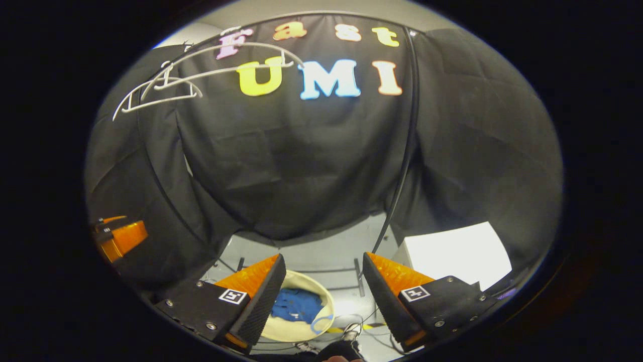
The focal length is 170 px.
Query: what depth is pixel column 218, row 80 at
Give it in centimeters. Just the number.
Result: 65
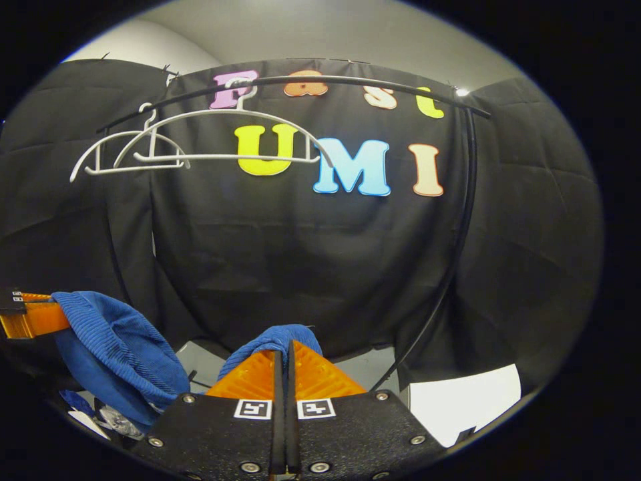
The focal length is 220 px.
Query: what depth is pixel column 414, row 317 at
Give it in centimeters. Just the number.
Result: 107
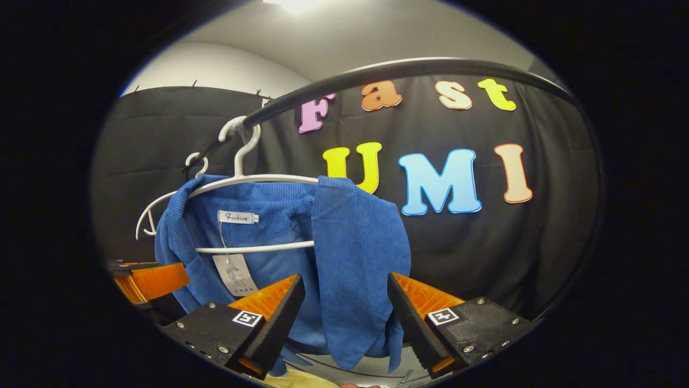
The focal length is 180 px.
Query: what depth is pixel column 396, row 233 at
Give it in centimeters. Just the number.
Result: 20
